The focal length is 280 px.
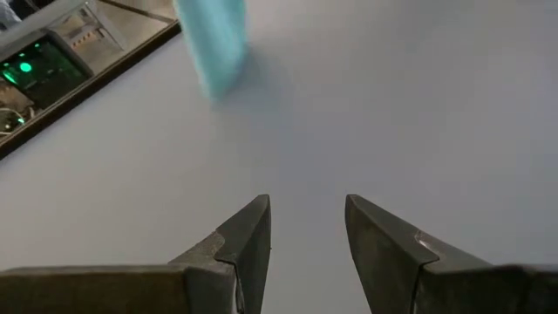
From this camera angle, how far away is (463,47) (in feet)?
1.087

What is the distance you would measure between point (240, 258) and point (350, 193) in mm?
219

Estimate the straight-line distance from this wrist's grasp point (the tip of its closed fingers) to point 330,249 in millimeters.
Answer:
148

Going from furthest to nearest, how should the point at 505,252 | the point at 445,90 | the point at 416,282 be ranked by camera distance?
1. the point at 445,90
2. the point at 505,252
3. the point at 416,282

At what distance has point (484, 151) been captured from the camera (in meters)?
0.251

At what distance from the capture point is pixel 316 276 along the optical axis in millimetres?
233

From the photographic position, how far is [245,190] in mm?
307

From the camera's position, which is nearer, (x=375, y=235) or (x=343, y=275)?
(x=375, y=235)

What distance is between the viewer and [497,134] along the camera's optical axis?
0.842 feet

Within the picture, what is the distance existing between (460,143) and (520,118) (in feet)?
0.193

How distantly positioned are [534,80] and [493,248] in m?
0.187

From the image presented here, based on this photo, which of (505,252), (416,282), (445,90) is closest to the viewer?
(416,282)

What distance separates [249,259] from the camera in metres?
0.069

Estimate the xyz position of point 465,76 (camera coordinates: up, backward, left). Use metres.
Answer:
(0.092, -0.306, -0.201)

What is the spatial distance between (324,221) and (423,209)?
84mm

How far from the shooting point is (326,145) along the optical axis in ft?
1.013

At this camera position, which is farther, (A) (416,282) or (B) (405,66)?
(B) (405,66)

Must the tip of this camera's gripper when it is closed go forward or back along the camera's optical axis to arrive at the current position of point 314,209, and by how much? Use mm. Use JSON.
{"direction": "forward", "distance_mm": 160}

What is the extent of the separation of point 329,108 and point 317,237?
0.159 meters

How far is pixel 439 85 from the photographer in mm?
308

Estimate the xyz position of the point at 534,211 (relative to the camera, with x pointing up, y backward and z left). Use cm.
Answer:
(-3.9, -21.2, -19.2)

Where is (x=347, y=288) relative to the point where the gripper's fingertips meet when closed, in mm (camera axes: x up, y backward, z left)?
(-82, -112, -42)

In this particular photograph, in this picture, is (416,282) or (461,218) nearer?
(416,282)

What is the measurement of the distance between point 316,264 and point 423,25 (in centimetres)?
34.1

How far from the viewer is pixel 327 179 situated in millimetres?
284

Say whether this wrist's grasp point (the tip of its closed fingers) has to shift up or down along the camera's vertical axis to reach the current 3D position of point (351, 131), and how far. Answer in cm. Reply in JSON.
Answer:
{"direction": "up", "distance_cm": 5.1}

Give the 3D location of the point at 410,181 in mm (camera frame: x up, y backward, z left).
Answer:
(-20, -256, -117)
